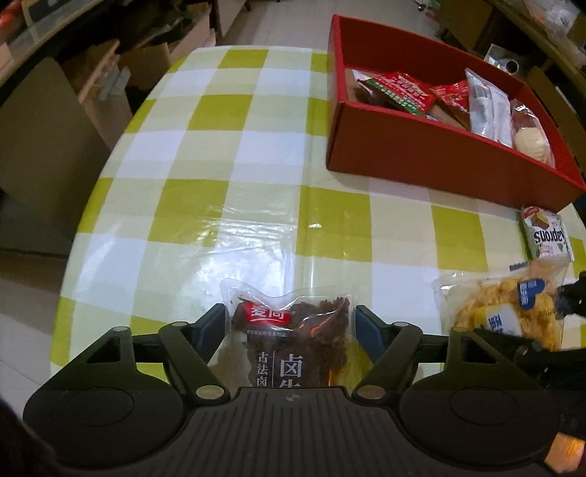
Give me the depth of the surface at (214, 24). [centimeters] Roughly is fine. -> 53 cm.
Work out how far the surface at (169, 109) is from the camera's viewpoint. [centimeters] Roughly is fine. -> 24 cm.
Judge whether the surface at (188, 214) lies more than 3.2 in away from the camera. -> Yep.
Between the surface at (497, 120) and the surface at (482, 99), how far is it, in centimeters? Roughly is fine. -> 3 cm.
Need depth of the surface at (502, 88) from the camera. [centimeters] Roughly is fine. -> 24 cm.
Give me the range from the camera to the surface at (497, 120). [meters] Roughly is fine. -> 0.21 m.
